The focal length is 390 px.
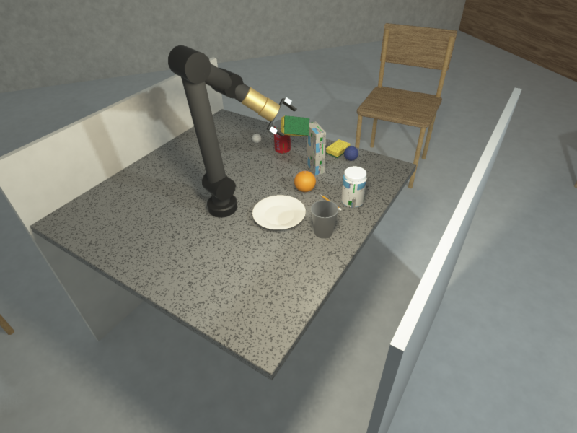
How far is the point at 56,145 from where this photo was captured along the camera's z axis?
1.27m

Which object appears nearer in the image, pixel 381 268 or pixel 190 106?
pixel 190 106

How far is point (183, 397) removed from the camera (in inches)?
60.40

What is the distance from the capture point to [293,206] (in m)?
1.32

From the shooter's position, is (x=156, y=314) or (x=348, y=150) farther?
(x=156, y=314)

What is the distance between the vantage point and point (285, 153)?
5.193ft

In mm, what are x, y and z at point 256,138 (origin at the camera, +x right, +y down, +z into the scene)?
(-134, -323, 1623)

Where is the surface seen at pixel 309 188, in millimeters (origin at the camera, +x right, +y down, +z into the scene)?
(74, -96, 1354)

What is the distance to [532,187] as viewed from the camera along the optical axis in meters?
2.49

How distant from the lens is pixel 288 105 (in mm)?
1344

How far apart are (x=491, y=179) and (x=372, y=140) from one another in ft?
2.75

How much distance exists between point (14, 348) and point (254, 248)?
1321 millimetres

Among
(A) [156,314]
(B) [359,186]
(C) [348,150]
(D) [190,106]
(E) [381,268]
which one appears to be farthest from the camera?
(E) [381,268]

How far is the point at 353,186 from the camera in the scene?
4.103ft

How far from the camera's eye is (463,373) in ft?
5.18

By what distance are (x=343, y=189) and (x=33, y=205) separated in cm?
101.9

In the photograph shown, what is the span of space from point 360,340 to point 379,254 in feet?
1.77

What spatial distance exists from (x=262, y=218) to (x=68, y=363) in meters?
1.12

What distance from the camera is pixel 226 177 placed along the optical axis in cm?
122.9

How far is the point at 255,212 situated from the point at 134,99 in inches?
26.00

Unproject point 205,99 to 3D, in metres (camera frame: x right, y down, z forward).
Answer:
(-0.221, -0.314, 1.044)

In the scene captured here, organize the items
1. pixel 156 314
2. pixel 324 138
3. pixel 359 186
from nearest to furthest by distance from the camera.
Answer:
pixel 359 186, pixel 324 138, pixel 156 314

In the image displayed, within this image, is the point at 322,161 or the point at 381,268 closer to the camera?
the point at 322,161
